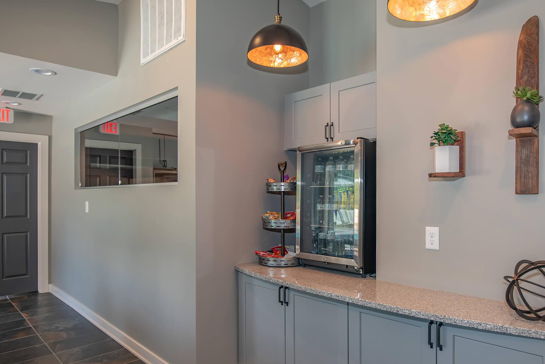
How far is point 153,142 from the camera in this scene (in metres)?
3.11

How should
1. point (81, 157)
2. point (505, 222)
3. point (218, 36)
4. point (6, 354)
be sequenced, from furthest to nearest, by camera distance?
point (81, 157)
point (6, 354)
point (218, 36)
point (505, 222)

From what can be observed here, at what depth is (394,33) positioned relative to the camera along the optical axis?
86.3 inches

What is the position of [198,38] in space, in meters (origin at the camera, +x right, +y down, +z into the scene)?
(-0.49, -0.97, 2.56)

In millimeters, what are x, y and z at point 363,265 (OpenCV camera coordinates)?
(583, 532, 2290)

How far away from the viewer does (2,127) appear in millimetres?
4880

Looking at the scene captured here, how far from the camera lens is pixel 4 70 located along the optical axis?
3.37 m

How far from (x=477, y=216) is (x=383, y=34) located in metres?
1.22

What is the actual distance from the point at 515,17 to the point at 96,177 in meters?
3.89

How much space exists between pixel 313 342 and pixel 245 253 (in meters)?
0.89

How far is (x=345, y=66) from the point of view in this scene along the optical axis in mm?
3155

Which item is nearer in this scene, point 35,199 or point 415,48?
point 415,48

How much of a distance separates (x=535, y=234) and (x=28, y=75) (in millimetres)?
4072

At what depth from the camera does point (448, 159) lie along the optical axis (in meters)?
1.80

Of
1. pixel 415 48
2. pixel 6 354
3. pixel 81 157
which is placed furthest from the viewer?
pixel 81 157

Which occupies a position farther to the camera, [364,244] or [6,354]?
[6,354]

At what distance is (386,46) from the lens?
7.32 ft

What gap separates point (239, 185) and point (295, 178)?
46cm

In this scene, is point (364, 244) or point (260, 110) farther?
point (260, 110)

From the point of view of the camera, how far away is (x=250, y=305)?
2.60 metres

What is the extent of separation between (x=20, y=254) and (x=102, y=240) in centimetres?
208

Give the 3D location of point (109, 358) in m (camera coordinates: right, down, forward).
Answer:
(-1.35, 1.46, 3.08)

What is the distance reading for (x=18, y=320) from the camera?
4.04 metres
